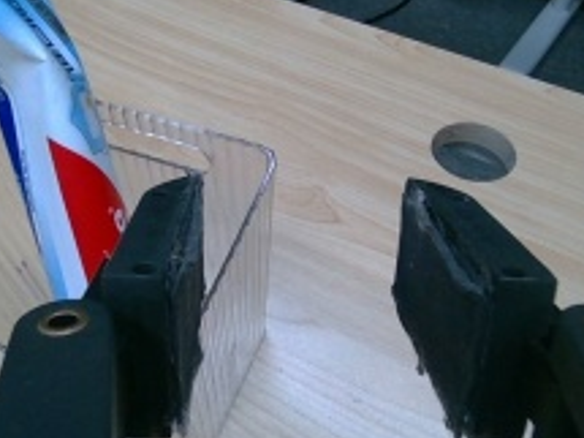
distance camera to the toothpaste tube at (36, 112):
7 in.
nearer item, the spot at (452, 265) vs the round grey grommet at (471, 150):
The spot at (452, 265).
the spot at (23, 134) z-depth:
8 in.
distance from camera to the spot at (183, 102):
15 in.
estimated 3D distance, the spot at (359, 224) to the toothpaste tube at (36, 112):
7 in.
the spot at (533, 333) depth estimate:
3 in.
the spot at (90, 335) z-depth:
3 in.
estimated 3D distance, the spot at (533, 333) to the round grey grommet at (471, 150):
12 in.
